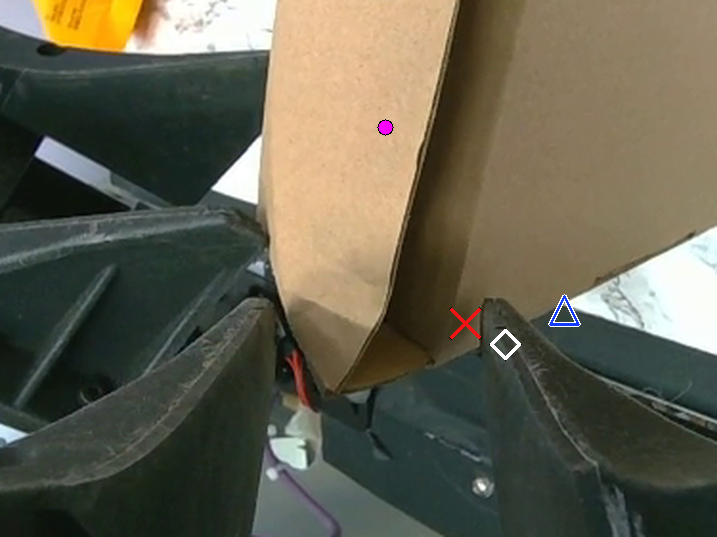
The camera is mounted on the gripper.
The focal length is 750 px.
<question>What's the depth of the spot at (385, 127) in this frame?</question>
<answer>roughly 12.9 cm</answer>
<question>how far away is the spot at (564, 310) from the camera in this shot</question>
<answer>roughly 34.6 cm</answer>
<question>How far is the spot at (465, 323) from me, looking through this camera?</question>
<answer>roughly 15.1 cm</answer>
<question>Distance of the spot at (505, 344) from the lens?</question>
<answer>roughly 11.8 cm</answer>
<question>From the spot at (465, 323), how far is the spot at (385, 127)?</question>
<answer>roughly 4.5 cm</answer>
